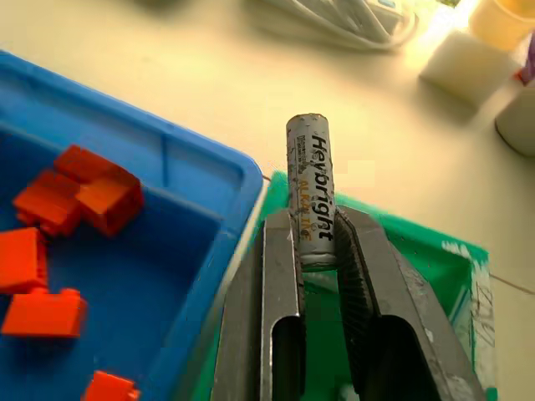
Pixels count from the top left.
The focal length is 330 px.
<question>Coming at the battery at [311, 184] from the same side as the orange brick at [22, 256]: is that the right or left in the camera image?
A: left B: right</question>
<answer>A</answer>
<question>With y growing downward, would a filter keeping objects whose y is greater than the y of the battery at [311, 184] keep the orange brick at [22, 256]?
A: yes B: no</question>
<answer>A</answer>
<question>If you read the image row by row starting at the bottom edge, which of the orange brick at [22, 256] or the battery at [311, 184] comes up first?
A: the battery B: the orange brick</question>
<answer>B</answer>
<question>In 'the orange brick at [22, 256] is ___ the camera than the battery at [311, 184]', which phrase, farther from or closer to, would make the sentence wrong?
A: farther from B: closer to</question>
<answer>B</answer>
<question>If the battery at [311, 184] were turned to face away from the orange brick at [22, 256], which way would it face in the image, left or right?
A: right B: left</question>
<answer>A</answer>
